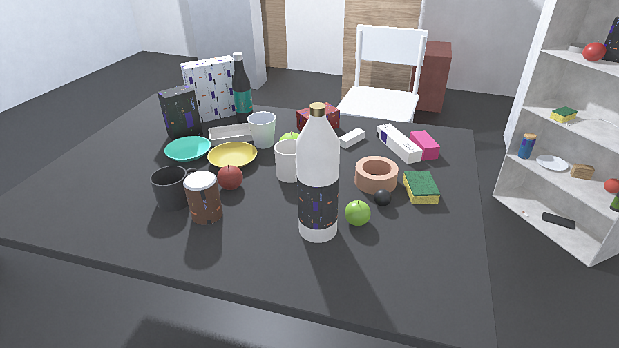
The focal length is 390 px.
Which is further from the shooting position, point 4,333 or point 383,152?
point 4,333

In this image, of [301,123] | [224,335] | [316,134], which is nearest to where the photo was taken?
[316,134]

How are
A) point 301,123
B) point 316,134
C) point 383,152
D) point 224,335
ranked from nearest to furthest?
point 316,134 → point 383,152 → point 301,123 → point 224,335

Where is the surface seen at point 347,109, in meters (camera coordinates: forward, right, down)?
(2.295, 0.226, -0.381)

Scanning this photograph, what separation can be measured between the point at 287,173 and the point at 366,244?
0.297 m

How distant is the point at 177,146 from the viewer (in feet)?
3.911

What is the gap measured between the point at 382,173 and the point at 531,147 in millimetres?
1421

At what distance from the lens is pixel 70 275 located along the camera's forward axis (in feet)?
6.190

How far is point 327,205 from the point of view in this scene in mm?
808

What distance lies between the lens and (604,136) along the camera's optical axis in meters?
1.740

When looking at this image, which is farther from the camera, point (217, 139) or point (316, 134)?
point (217, 139)

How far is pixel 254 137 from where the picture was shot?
1176mm

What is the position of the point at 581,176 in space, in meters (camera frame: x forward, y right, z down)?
(1.964, 1.373, 0.012)

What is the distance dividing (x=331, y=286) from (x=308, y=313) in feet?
0.240

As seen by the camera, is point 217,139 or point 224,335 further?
point 224,335

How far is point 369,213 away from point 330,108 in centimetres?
50.0

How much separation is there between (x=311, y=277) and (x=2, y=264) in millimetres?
1953

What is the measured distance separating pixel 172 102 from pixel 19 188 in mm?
463

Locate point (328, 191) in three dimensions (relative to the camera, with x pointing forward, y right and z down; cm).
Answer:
(78.8, 3.8, 3.6)

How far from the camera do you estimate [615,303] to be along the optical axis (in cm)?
171.2

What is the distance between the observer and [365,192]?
1.008 meters

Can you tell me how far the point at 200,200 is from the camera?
86.9 cm

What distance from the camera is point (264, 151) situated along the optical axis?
118.3 cm
